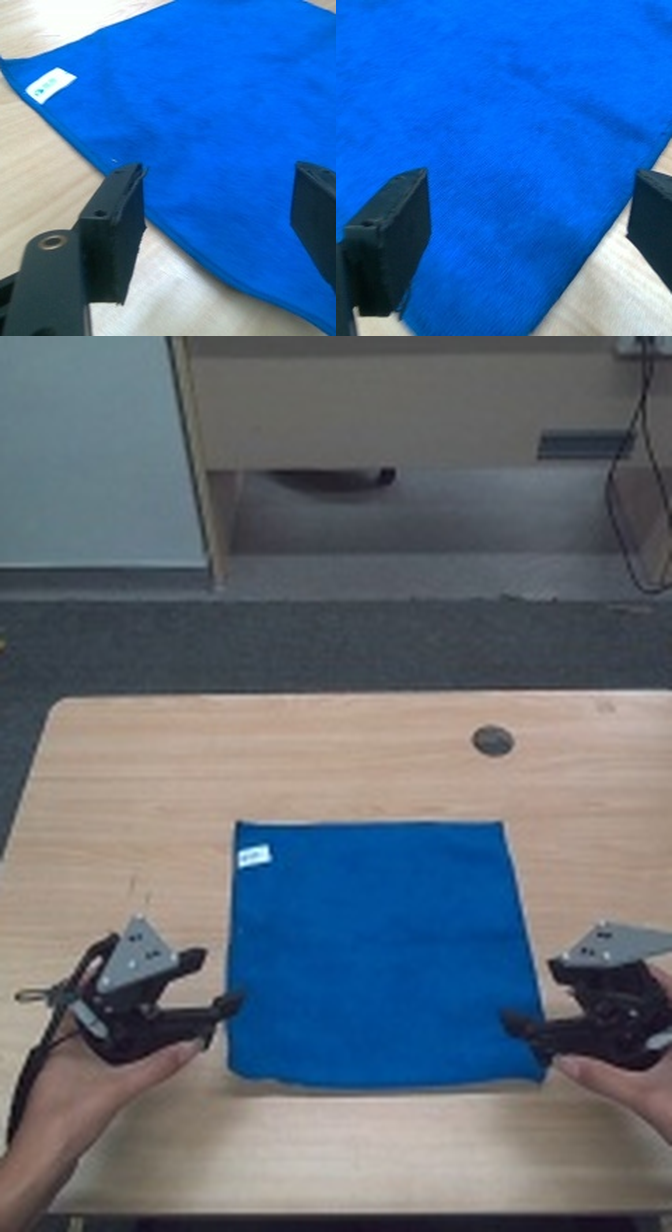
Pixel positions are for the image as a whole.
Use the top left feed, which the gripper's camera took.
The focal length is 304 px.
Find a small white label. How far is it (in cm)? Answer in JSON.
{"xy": [52, 84], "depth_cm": 23.1}
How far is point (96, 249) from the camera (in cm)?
7.1
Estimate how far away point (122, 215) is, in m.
0.075
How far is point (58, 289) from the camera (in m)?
0.054
